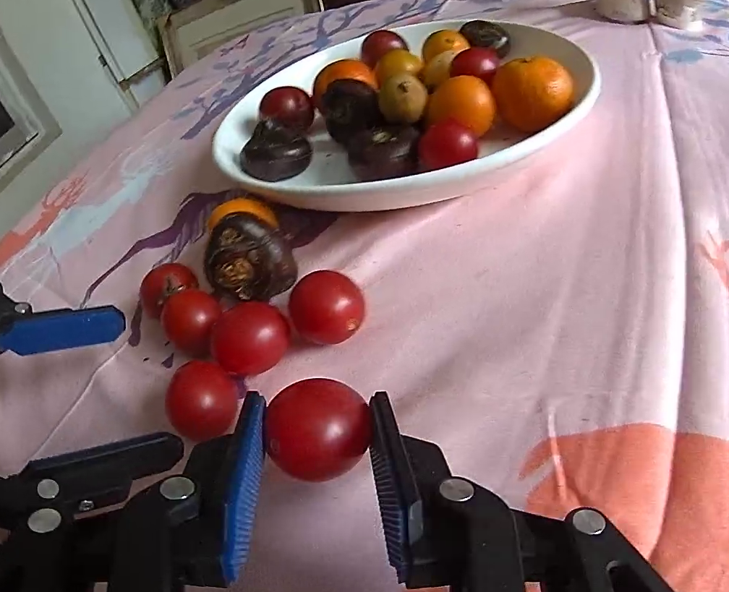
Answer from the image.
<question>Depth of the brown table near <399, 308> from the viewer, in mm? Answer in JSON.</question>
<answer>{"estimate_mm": null}</answer>
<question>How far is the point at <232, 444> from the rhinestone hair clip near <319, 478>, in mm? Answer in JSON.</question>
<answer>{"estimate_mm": null}</answer>
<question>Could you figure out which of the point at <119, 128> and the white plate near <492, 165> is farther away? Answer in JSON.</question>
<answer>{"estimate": "point at <119, 128>"}</answer>
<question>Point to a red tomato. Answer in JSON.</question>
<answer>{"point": [317, 428]}</answer>
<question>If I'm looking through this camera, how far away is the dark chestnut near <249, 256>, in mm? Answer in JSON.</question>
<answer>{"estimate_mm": 191}</answer>
